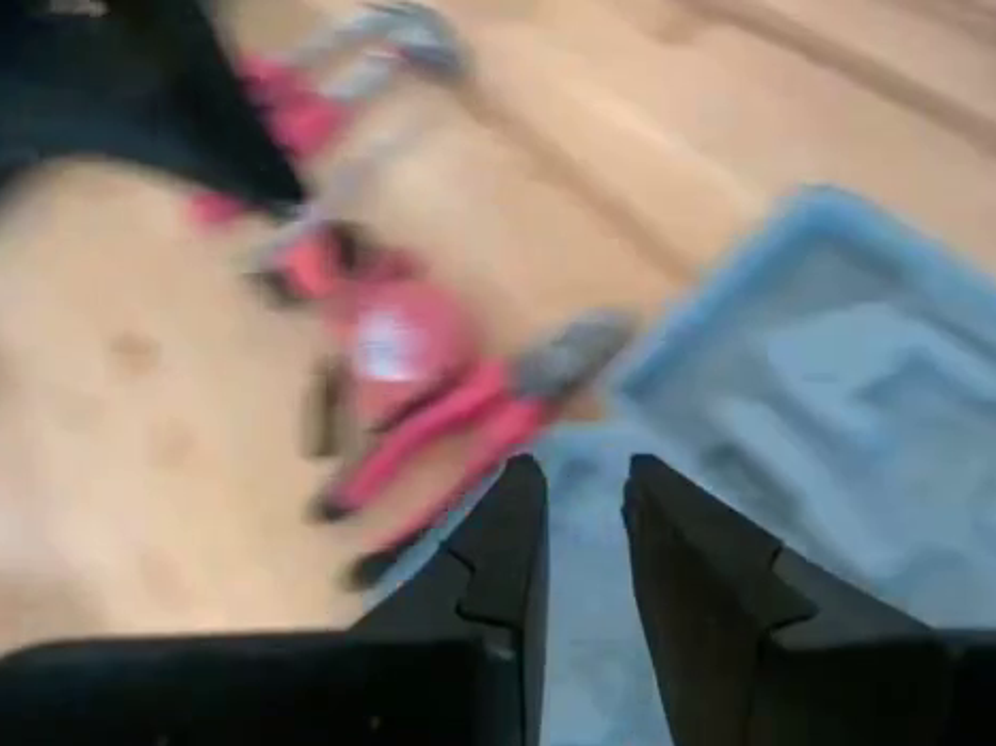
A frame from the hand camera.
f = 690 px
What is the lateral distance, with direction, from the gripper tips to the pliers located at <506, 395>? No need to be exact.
Left 21 mm.
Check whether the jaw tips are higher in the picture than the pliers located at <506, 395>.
No.
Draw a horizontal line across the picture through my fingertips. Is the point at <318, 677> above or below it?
Below.
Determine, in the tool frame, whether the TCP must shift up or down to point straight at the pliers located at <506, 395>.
Down.
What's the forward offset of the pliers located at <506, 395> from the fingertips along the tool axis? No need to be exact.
172 mm.
